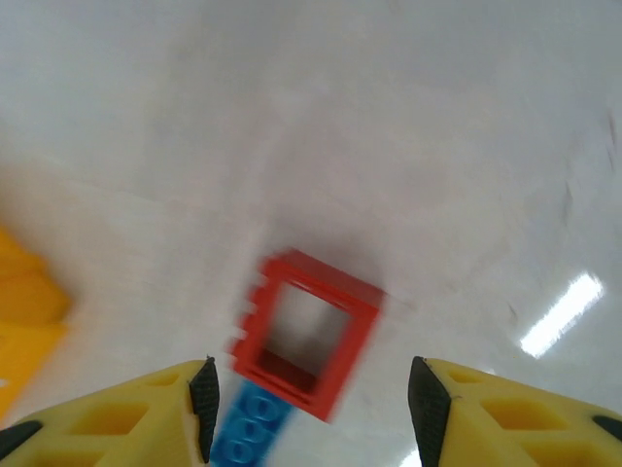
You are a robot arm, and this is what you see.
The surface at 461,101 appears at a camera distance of 17.9 cm.
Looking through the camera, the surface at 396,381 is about 20.2 cm away.
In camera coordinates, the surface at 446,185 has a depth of 18.5 cm.
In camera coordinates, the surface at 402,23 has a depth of 18.1 cm.
